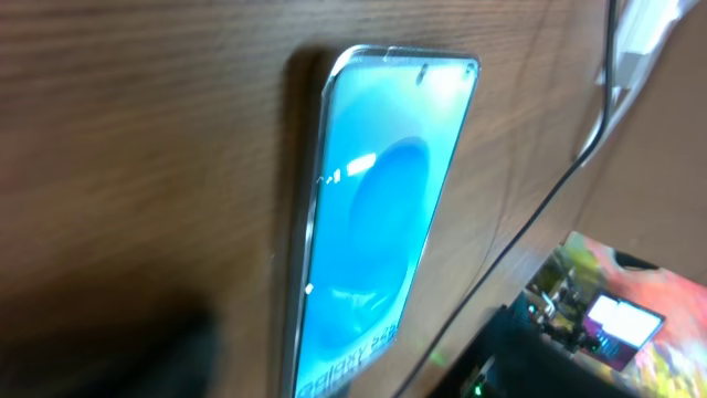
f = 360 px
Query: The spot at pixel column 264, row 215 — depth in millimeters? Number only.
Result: 93
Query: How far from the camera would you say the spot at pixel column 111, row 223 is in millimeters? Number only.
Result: 66
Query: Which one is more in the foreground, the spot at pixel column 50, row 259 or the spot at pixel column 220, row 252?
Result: spot at pixel column 50, row 259
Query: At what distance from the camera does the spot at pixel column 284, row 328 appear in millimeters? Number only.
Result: 120
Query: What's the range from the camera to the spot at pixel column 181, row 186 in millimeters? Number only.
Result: 74
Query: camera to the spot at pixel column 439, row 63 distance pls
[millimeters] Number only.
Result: 103
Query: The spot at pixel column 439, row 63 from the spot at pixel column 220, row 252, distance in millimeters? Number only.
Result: 79
